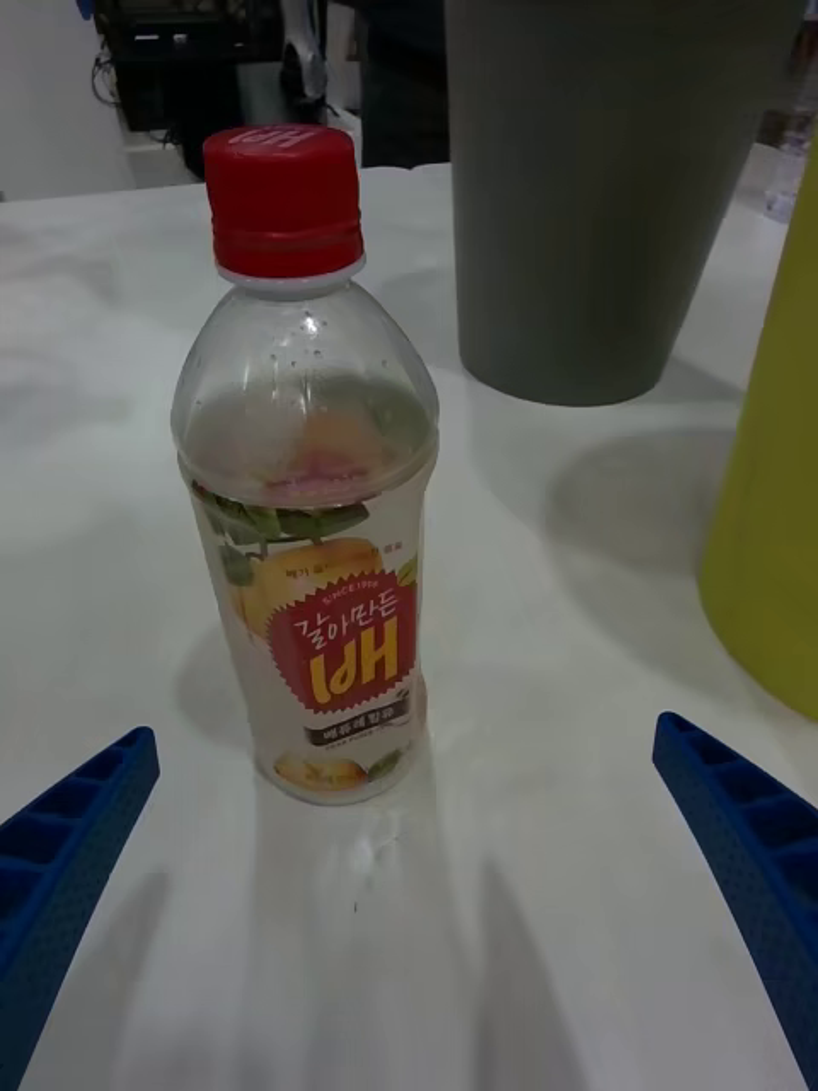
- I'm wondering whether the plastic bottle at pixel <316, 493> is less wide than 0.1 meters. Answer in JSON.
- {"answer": true}
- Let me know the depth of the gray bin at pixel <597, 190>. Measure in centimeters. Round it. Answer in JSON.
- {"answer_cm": 36}
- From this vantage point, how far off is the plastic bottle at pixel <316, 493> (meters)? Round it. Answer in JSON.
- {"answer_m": 0.15}
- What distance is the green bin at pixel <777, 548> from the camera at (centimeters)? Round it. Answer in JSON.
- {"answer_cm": 26}
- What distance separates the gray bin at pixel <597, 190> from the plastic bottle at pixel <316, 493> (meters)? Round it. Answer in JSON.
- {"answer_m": 0.30}
